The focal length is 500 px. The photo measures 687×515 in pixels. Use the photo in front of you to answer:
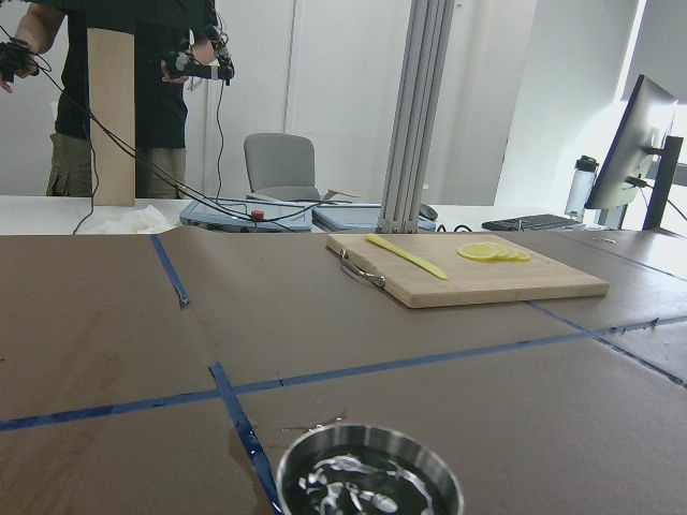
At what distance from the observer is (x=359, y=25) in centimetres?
272.2

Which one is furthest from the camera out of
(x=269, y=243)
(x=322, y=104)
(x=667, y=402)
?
(x=322, y=104)

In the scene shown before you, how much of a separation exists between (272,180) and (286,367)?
6.637 feet

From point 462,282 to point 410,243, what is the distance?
0.17m

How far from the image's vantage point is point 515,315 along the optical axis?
575mm

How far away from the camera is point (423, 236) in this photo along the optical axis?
80.7cm

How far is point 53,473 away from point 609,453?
0.35 metres

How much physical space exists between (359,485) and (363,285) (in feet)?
1.11

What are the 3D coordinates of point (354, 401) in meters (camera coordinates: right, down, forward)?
(0.008, 0.105, 0.370)

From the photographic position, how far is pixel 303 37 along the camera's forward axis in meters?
2.59

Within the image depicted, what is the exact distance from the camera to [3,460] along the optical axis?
0.27m

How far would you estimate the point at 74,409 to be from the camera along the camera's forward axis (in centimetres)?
32.1

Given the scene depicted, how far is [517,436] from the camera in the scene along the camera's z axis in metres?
0.35

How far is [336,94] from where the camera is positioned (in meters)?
2.79

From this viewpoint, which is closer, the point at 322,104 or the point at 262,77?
the point at 262,77

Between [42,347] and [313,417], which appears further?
[42,347]

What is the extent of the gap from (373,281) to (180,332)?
0.820 ft

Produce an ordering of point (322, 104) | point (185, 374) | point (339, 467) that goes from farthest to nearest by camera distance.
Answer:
point (322, 104) → point (185, 374) → point (339, 467)

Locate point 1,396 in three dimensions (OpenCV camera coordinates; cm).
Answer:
(-22.3, 8.9, 32.3)

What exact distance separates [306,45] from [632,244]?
206.3cm

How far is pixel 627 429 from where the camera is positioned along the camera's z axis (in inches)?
14.91

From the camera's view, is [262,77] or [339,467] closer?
[339,467]

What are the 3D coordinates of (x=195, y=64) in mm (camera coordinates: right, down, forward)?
(-393, -519, 1324)
